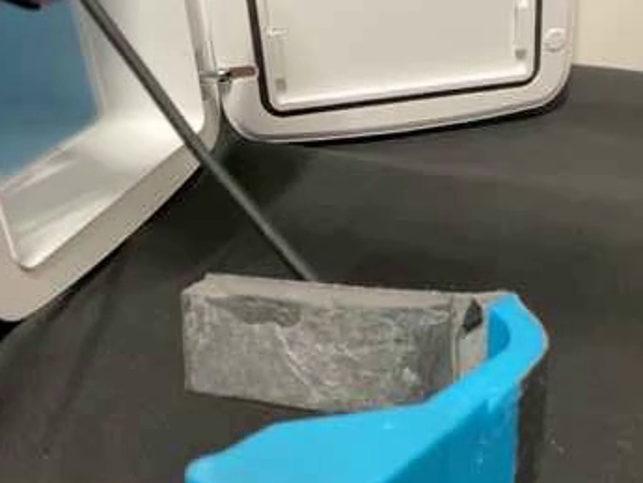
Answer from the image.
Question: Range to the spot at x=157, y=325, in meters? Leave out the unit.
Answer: 0.424

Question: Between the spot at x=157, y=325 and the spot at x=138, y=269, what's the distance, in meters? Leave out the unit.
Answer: 0.062

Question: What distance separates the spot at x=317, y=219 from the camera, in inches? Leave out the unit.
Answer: 20.1

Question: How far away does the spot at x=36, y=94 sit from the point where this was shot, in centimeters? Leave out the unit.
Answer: 56.0

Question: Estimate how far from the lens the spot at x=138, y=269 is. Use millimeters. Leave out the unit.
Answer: 477

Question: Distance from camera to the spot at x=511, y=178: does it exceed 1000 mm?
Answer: no

